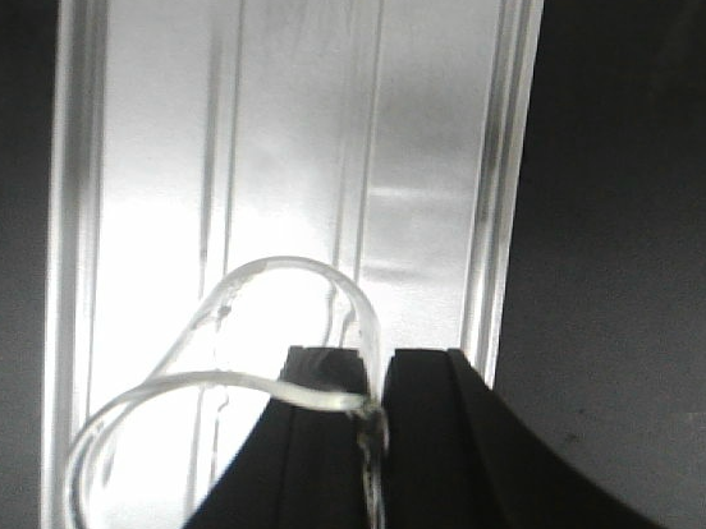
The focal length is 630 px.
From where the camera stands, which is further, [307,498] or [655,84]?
[655,84]

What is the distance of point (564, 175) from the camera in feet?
0.655

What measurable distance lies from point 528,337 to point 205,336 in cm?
10.7

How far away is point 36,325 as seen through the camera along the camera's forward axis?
231mm

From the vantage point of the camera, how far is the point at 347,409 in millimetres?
95

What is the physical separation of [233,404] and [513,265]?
0.102 m

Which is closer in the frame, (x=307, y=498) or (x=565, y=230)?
(x=307, y=498)

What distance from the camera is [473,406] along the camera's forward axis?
9.4 cm

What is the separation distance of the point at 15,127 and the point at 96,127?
0.091ft

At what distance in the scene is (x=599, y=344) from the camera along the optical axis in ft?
0.684

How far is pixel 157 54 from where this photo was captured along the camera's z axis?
8.06 inches

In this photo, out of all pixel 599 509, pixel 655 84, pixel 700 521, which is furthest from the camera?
pixel 700 521

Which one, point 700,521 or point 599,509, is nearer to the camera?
point 599,509

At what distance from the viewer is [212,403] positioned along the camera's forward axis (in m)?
0.217

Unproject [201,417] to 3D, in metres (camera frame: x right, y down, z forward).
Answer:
(-0.051, 0.051, 0.220)

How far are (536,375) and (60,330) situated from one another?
0.532ft

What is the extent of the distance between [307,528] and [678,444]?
180mm

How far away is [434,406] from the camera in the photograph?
9.9 centimetres

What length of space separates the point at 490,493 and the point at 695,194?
161 mm

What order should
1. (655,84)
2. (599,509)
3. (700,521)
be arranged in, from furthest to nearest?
(700,521) > (655,84) > (599,509)

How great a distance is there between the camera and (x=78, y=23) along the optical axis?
20.6cm

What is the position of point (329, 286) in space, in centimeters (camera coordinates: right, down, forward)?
(-0.8, 0.7, 20.9)

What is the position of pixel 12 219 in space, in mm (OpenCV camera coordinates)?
(-118, -16, 224)
